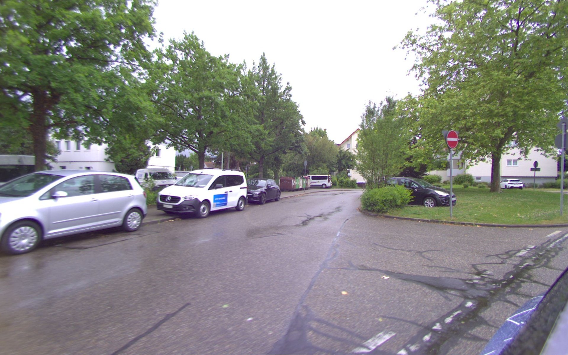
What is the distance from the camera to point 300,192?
28.1 metres

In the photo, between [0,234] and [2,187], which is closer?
[0,234]

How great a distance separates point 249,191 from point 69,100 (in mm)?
9284

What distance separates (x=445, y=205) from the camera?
1298cm

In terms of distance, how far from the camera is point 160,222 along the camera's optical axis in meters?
9.66

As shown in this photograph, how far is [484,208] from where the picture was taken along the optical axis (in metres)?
12.0

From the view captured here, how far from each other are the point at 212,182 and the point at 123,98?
468 centimetres

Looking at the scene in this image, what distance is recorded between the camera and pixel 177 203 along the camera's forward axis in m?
10.2

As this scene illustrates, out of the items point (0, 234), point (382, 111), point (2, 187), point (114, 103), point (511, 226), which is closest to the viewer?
point (0, 234)

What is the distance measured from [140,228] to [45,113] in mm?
9061

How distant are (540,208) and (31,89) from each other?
2020cm

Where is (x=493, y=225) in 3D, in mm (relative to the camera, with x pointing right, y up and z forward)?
(6607, -1528, 9116)

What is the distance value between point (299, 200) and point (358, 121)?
6914 millimetres

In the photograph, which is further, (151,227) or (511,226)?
(511,226)

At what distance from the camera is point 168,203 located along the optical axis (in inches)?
407

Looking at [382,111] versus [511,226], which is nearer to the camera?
[511,226]

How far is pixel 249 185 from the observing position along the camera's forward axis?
16.9m

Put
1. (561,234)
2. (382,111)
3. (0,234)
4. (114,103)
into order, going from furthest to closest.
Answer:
(382,111), (114,103), (561,234), (0,234)

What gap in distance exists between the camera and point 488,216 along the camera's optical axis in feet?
33.3

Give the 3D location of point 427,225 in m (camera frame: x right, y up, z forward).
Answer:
(4.52, -1.52, 9.05)

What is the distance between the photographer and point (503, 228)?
28.3 ft

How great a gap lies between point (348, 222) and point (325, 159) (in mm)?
45140

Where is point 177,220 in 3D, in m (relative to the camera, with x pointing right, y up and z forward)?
(-3.41, -1.49, 9.70)
